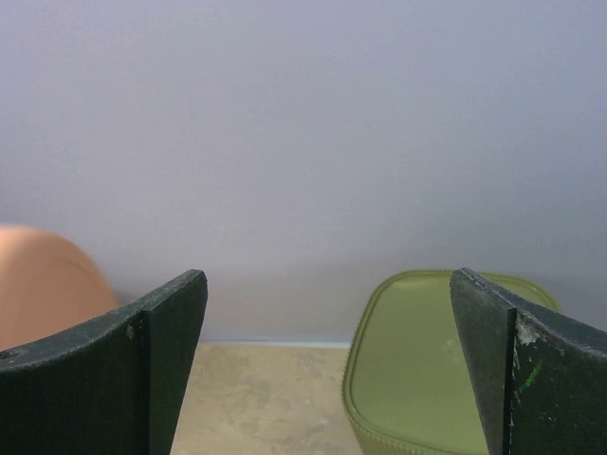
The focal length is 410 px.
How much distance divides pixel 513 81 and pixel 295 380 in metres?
0.606

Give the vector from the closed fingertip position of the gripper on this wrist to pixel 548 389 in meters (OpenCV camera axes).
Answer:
(0.041, 0.015, -0.070)

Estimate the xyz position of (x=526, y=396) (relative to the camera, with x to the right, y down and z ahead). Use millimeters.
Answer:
(51, 38, 88)

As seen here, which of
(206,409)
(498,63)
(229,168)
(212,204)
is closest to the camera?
(498,63)

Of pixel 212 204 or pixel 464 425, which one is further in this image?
pixel 212 204

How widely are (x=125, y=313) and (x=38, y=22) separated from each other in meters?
0.524

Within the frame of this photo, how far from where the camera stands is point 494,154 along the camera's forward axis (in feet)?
1.495

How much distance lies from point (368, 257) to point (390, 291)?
0.163m

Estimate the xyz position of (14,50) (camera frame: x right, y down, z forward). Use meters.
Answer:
(-0.350, -0.214, 0.519)

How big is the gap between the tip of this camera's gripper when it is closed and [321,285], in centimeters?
55.2

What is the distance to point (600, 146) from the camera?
1.374 ft

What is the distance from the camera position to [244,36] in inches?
17.10

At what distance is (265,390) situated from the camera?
0.765m

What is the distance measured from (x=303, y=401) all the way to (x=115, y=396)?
0.691 metres

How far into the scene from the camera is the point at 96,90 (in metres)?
0.530

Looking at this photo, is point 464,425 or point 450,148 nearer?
point 464,425

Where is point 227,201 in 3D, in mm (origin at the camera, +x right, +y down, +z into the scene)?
(-111, -38, 611)

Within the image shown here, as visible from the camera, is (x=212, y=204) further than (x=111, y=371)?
Yes

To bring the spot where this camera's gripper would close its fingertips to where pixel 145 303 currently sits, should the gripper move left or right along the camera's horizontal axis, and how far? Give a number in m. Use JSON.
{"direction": "left", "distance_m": 0.051}

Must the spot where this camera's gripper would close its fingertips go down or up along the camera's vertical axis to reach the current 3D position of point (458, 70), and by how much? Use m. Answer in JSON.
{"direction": "up", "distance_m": 0.176}

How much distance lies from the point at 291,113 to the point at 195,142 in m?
0.144

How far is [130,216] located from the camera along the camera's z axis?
688mm

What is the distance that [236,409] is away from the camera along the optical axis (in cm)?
75.5

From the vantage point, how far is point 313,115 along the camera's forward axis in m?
0.478

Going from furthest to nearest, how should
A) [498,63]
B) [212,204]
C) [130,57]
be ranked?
[212,204]
[130,57]
[498,63]

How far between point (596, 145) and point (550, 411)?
0.452 meters

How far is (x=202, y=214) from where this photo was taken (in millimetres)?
644
